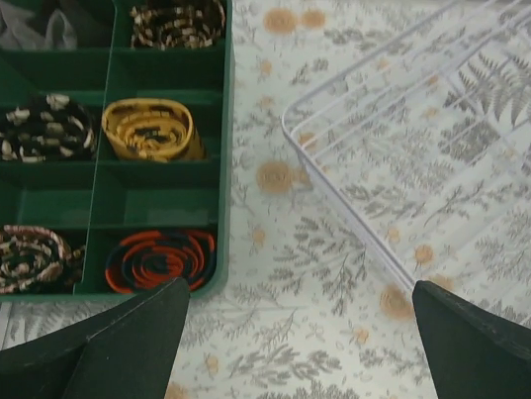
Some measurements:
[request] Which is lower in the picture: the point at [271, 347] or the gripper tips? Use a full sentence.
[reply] In the picture, the point at [271, 347] appears lower than the gripper tips.
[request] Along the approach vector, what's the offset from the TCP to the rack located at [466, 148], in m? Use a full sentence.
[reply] The fingertips would come level with the rack located at [466, 148] after a forward move of 0.274 meters.
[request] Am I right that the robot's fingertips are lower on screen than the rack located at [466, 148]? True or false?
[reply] True.
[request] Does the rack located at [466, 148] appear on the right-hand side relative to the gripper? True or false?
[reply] True
